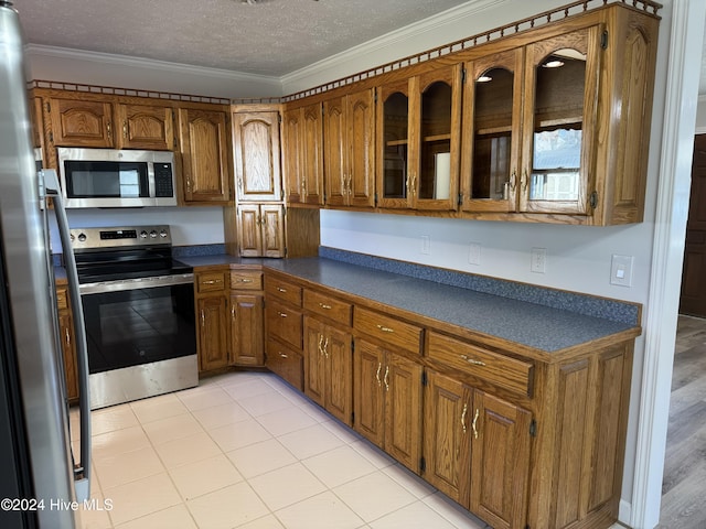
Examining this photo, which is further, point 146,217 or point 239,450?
point 146,217

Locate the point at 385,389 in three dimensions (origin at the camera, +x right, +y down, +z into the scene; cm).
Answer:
(17, 66, 251)

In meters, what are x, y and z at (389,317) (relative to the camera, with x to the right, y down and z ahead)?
(0.19, 0.27, 2.43)

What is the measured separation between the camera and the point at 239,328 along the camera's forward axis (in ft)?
12.5

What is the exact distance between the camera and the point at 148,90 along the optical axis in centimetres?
374

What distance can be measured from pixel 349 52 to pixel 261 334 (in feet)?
7.48

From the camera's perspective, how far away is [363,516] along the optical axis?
86.7 inches

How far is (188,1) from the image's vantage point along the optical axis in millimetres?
2529

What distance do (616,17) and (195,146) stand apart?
3.02 m

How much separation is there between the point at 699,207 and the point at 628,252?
4564 mm

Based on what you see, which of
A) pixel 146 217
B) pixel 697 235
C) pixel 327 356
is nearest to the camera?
pixel 327 356

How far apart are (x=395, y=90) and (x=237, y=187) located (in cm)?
179

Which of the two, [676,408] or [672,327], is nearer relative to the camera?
[672,327]

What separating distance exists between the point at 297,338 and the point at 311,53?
2143mm

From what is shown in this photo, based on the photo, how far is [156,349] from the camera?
11.4ft

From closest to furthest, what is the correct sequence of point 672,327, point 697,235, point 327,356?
point 672,327 < point 327,356 < point 697,235

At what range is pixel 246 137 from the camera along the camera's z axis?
389cm

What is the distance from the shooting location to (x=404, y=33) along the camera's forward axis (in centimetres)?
309

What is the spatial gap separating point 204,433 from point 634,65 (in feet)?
9.62

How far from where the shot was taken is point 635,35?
1778 mm

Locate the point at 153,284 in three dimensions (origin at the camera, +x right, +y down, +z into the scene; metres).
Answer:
(-1.42, 0.15, 3.39)

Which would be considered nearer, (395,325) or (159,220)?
(395,325)

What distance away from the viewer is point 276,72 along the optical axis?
420 centimetres
